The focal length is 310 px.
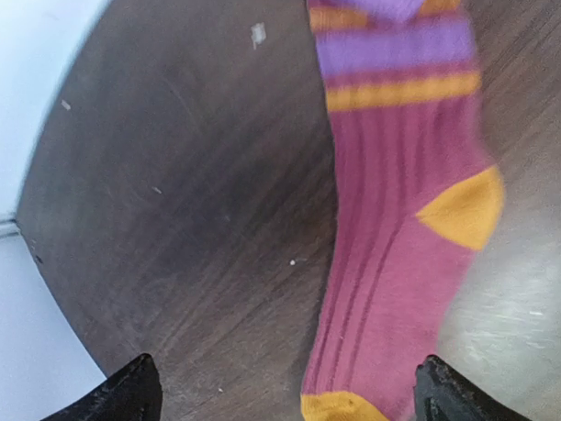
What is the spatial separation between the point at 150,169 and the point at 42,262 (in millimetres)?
235

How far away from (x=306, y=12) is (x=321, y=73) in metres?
0.043

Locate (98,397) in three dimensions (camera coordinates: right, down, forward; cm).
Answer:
(-4.8, 4.9, 6.1)

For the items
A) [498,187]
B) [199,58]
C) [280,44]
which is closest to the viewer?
[498,187]

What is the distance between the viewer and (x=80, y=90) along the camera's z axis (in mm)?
240

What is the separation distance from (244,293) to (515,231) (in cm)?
16.8

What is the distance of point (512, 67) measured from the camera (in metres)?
0.123

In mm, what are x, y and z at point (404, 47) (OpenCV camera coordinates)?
(65, -86, 138)

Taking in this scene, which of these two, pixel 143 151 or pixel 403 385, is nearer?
pixel 403 385

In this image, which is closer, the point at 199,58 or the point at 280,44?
the point at 280,44

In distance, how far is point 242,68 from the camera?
0.178 metres

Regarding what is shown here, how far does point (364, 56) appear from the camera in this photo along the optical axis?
0.146m

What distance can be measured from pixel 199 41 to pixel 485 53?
179mm

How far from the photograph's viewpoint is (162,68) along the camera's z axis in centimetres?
20.1

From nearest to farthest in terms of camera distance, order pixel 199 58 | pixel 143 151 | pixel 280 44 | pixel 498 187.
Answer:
pixel 498 187, pixel 280 44, pixel 199 58, pixel 143 151

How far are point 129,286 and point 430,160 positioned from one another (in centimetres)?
24.2

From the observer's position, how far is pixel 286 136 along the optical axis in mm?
174

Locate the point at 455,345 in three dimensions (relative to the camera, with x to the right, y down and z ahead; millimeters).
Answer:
(104, 80, 151)

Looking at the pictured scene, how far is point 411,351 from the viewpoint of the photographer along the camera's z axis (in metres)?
0.149

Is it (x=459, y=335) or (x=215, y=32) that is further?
(x=215, y=32)

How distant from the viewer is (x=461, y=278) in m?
0.144

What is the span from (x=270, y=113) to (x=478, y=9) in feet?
0.458

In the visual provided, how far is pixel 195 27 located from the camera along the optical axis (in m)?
0.187
